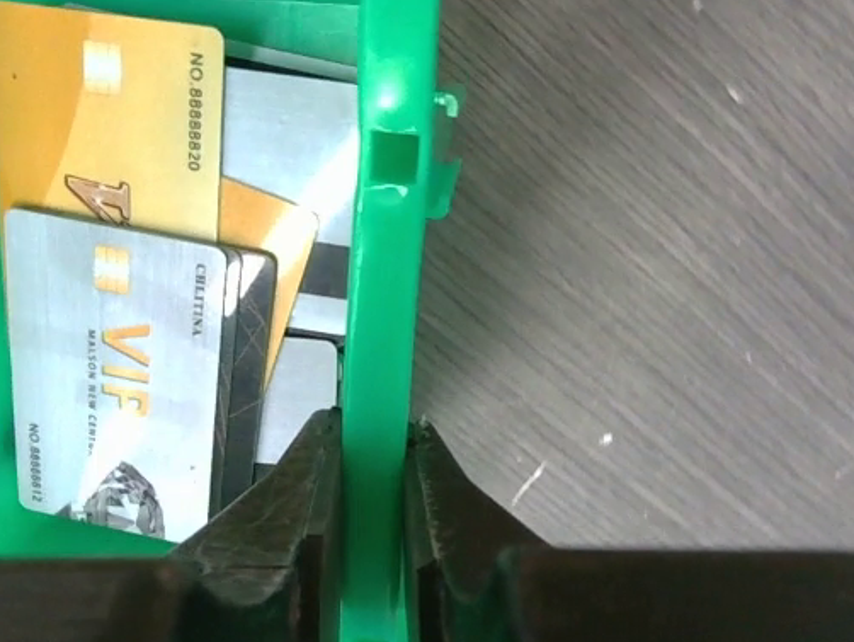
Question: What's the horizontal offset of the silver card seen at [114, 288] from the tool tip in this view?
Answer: 2.4 inches to the left

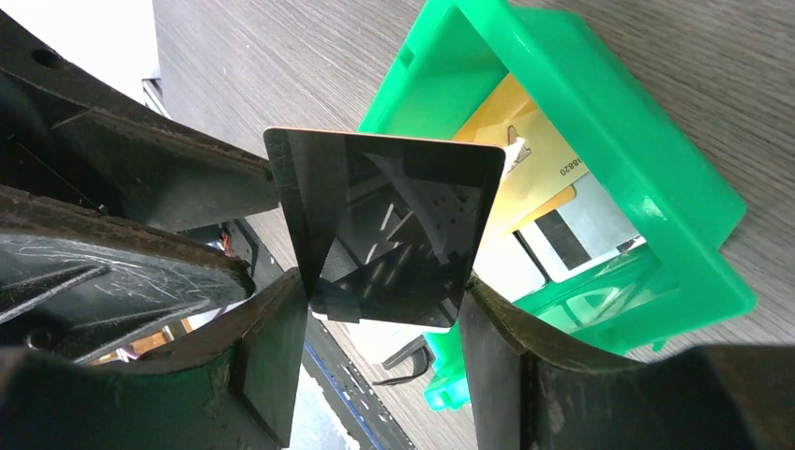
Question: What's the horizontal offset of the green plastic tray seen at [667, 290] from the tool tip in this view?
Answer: 2.9 inches to the right

